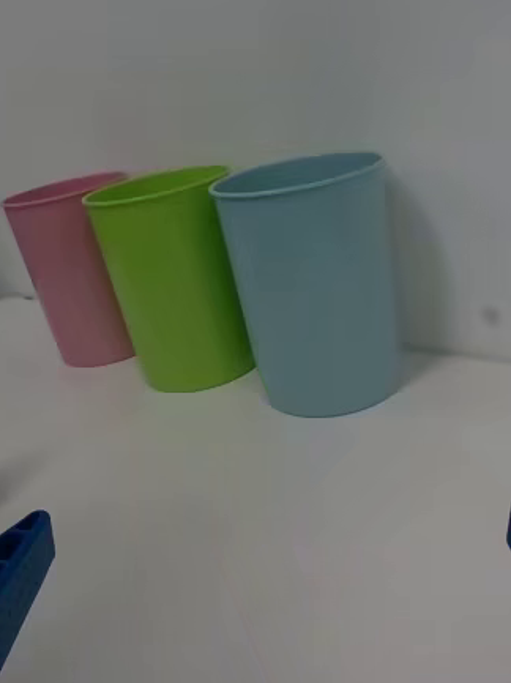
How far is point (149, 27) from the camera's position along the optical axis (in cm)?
66.9

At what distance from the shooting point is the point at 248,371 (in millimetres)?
687

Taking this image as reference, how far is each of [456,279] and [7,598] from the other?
0.532m

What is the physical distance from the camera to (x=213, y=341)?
0.653 metres

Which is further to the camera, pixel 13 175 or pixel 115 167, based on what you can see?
pixel 13 175

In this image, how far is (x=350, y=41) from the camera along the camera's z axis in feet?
1.756

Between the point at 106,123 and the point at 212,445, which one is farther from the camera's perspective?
the point at 106,123

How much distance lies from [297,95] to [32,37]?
418mm

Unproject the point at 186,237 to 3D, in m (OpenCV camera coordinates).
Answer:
(-0.065, -0.098, 0.591)

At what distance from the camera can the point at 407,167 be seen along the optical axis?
562 millimetres

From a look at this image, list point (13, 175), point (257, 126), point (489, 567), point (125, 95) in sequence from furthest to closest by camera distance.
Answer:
point (13, 175) → point (125, 95) → point (257, 126) → point (489, 567)

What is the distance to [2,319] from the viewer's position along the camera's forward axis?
1035 mm

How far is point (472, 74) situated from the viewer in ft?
1.601

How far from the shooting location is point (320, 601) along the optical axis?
39.1cm

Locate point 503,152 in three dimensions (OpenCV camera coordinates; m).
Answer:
(0.204, -0.156, 0.502)

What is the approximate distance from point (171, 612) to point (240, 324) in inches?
12.83

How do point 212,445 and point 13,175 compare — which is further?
point 13,175

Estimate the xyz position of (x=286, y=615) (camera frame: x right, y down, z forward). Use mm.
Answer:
(19, 173, 388)

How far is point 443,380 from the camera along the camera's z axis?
588 mm

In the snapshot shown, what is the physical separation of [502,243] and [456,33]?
0.581 ft

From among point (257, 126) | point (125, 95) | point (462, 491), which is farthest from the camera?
point (125, 95)

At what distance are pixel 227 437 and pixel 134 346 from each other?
0.185 meters

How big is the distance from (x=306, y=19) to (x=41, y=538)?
0.534m
